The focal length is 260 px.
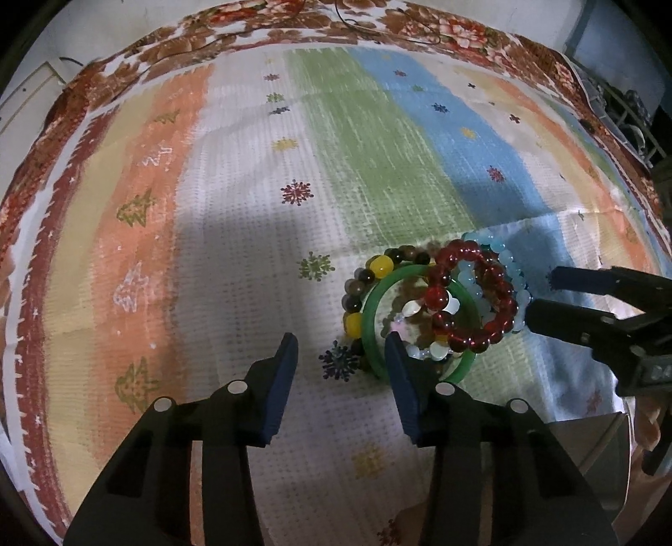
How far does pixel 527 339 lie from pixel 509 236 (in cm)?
8.6

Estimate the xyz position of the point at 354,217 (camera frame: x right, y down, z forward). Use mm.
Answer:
(9, -40, 171)

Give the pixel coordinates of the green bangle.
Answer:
[372, 309]

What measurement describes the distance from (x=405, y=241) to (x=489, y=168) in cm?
14.3

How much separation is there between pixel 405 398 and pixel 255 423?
0.165 ft

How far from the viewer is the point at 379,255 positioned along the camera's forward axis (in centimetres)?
16.1

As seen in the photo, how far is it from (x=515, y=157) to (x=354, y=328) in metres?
0.273

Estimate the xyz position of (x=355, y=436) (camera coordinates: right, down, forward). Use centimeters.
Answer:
(0.8, 8.3, 11.7)

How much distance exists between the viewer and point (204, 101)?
22.8 centimetres

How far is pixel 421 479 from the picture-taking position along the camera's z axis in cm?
10.8

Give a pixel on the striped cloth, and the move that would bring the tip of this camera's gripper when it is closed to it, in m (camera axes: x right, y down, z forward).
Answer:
[261,177], offset (-0.060, -0.111, 0.048)

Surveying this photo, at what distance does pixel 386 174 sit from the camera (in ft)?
0.626

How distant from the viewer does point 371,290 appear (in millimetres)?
144

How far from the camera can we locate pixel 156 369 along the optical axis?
0.385 ft

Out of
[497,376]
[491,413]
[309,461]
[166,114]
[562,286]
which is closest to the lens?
[491,413]

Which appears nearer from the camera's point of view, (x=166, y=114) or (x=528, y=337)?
(x=528, y=337)

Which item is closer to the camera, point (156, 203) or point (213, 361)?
point (213, 361)

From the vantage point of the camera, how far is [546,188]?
21.4 cm

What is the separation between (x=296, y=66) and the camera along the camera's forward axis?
0.273m
